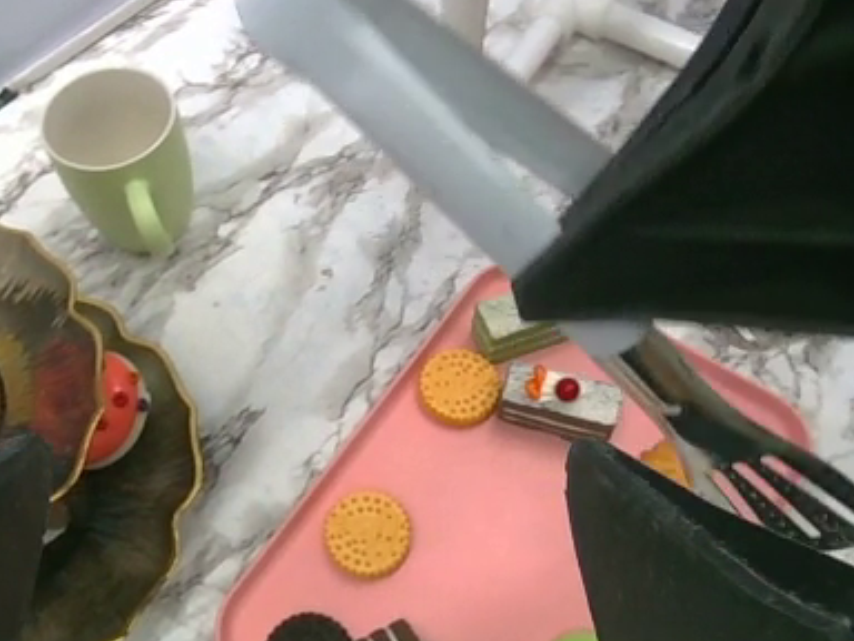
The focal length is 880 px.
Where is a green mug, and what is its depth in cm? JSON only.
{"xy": [112, 134], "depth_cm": 55.0}
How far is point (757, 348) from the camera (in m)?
0.534
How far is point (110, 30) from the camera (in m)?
0.695
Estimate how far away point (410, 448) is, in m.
0.509
